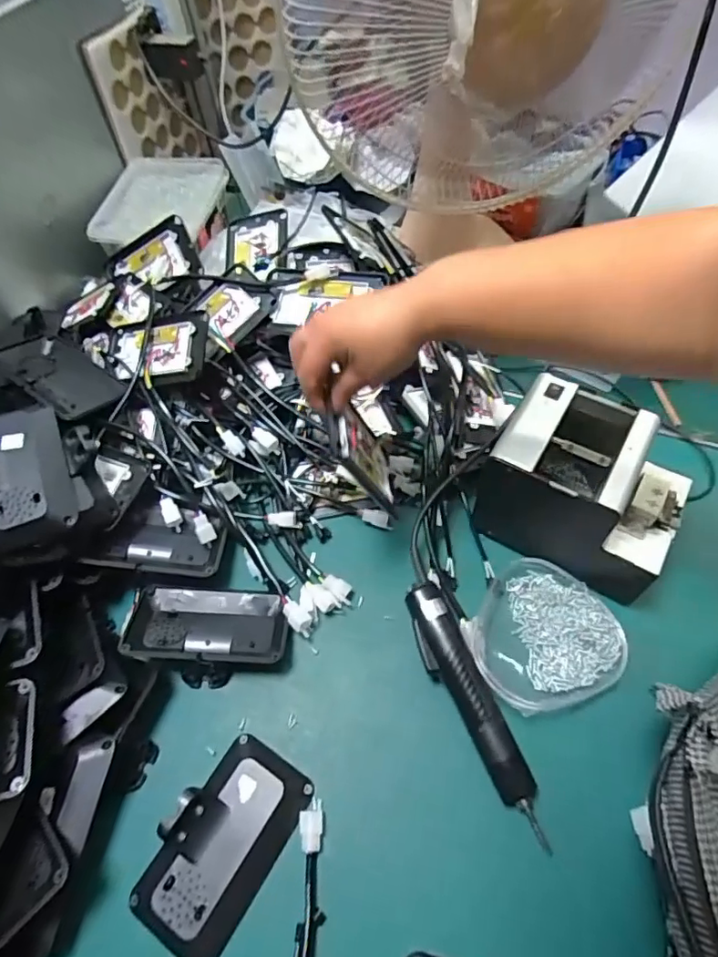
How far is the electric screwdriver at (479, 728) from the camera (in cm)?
49.7
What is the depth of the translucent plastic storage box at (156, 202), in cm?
80.5
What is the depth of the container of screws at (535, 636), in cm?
53.5
